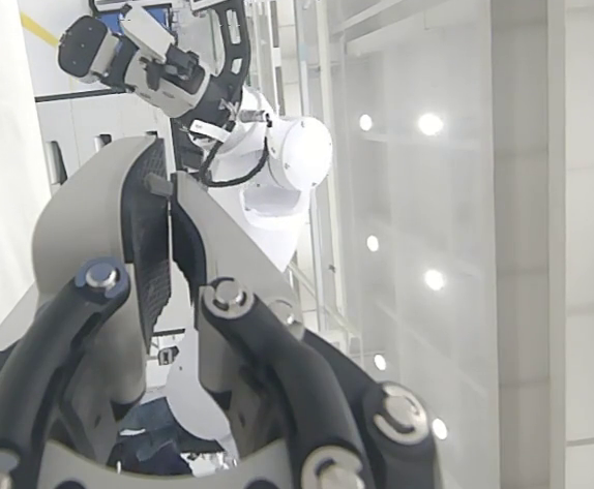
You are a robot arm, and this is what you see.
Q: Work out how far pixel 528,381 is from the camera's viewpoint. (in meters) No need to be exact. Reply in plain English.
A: Depth: 3.6 m.
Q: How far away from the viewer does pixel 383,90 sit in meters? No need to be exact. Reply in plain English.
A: Roughly 4.3 m from the viewpoint.
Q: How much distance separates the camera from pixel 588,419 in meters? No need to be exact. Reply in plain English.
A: Roughly 3.2 m from the viewpoint.
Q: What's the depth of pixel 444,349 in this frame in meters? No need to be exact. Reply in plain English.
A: Pixel 444,349 sits about 4.2 m away.
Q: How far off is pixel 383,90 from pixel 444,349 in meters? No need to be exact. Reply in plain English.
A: 2.1 m or so.
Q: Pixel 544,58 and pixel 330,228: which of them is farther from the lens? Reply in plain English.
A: My answer is pixel 330,228.
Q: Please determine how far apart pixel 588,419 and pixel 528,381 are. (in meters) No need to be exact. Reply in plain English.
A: I'd say 0.4 m.
